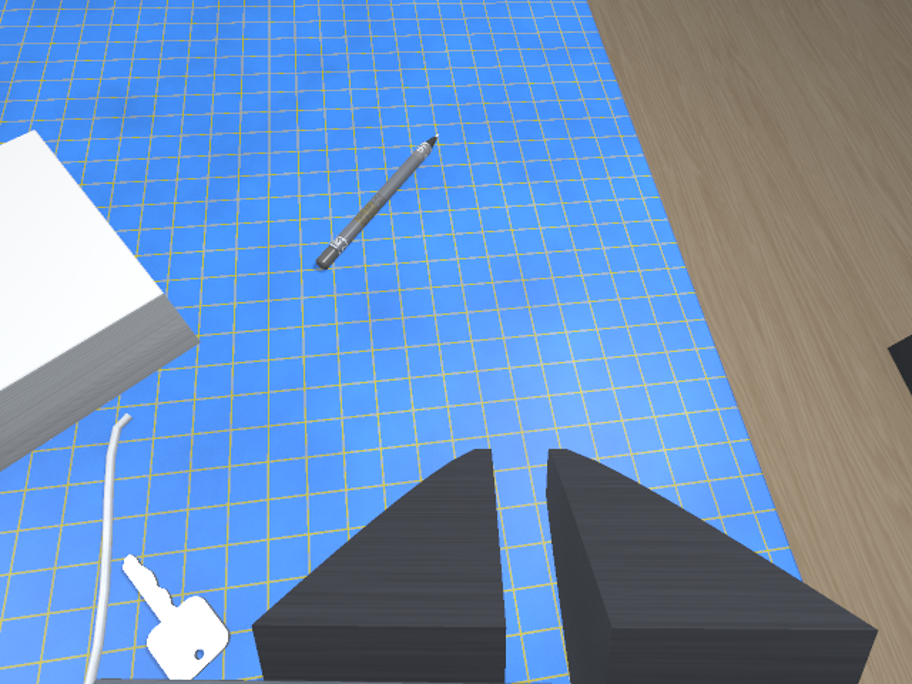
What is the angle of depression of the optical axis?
about 64°
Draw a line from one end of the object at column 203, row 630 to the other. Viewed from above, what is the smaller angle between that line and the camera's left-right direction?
about 45°
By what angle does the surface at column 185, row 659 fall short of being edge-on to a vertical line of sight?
about 90°
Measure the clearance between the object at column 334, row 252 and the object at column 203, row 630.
about 17 cm
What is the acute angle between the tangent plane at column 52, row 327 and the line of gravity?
about 90°
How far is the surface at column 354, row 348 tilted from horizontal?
about 0°
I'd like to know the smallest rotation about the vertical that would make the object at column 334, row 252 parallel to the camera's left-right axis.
about 58°
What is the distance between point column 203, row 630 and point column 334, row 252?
about 19 cm
